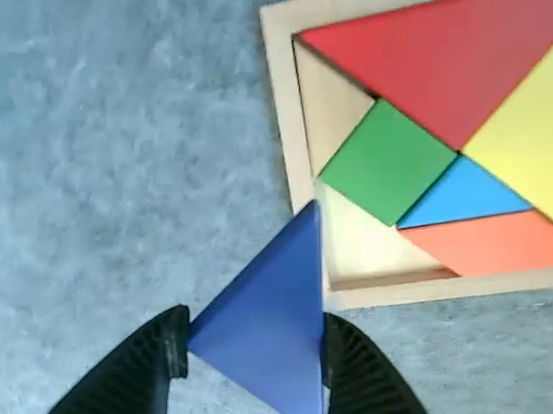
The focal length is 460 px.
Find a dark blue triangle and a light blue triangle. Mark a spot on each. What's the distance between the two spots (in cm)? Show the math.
Dark blue triangle: at (269, 330), depth ≈ 11.4 cm
Light blue triangle: at (468, 193), depth ≈ 16.8 cm
Difference across the image ≈ 8.5 cm
Depth difference = 16.8 - 11.4 = 5.4 cm
Straight-line distance = √(difference across the image² + depth difference²) = √(8.5² + 5.4²) = 10.1 cm
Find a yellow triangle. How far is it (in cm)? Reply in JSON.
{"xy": [528, 137], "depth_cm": 15.8}
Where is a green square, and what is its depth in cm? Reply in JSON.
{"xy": [387, 164], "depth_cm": 16.6}
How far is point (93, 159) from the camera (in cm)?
18.6
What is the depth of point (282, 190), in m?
0.184
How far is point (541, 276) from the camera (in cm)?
18.0
